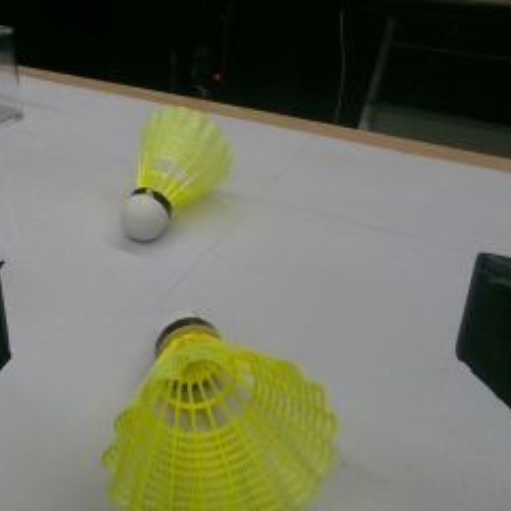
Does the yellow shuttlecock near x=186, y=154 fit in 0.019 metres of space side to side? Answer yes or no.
no
